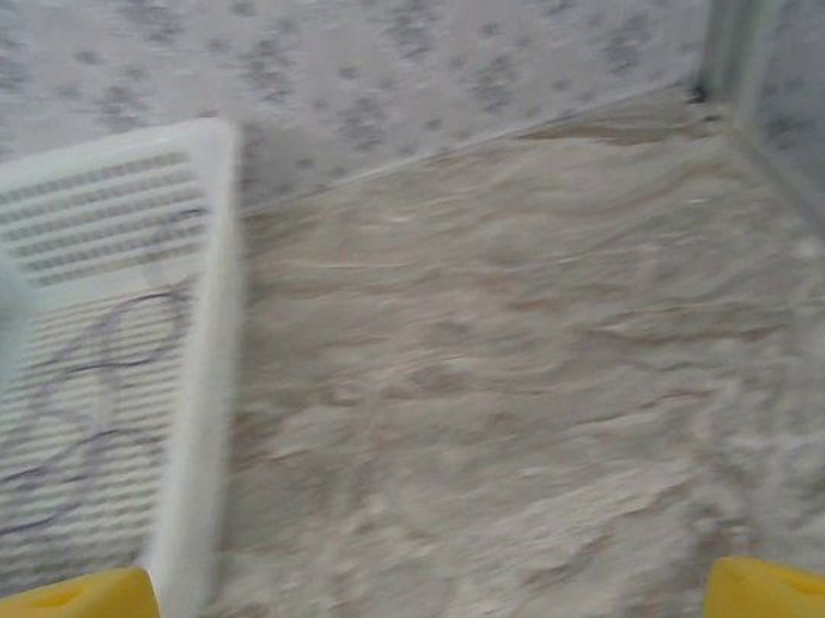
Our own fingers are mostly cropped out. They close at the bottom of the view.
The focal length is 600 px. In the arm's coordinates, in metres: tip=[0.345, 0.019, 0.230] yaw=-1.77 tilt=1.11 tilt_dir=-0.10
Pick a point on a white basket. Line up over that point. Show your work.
White basket: at (194, 383)
Where the gripper would land: below the image
Gap right in the image ≈ -0.128 m
Gap up in the image ≈ 0.132 m
Image right, in the arm's axes = (cos(yaw), sin(yaw)) = (cos(-1.77), sin(-1.77)) = (-0.198, -0.980)
Image up, in the arm's axes = (-sin(yaw), cos(yaw)) = (0.980, -0.198)
Move = gap right × image right + gap up × image up = -0.128 × (-0.198, -0.980) + 0.132 × (0.980, -0.198) = (0.155, 0.099) m
Goal = tip + move = (0.345, 0.019) + (0.155, 0.099) = (0.500, 0.118) m
Distance to move = √(0.155² + 0.099²) = 0.184 m
Lined up already (within 0.02 m)? 0.184 ≥ 0.02, so no
